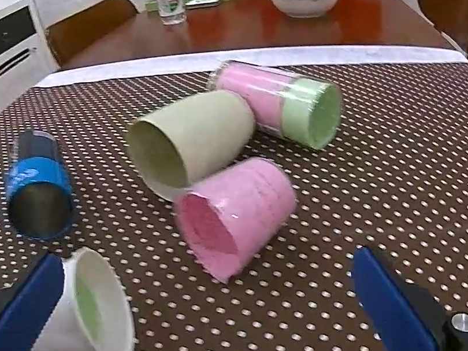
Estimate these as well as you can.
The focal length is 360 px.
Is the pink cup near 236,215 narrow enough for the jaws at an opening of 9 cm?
Yes.
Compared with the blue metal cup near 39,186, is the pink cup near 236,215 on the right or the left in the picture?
Right.
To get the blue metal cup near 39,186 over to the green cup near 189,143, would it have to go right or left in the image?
Right.
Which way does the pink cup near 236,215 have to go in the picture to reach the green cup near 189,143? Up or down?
Up.
